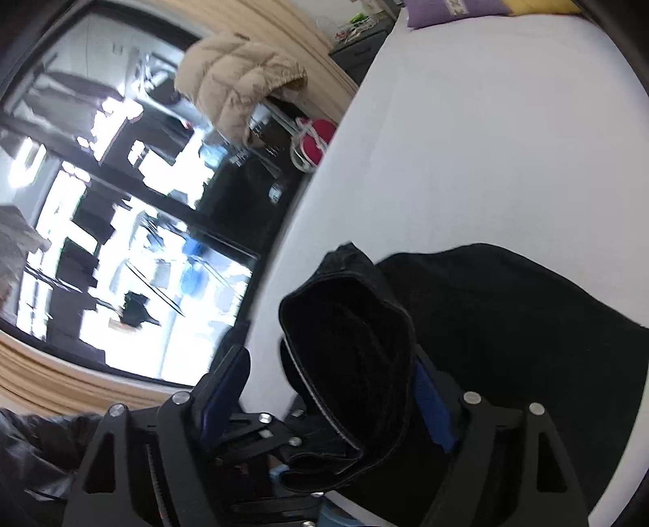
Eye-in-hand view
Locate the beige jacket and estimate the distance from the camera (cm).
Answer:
(239, 81), 81.2 cm
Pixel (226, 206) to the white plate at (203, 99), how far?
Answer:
Can't see any white plate.
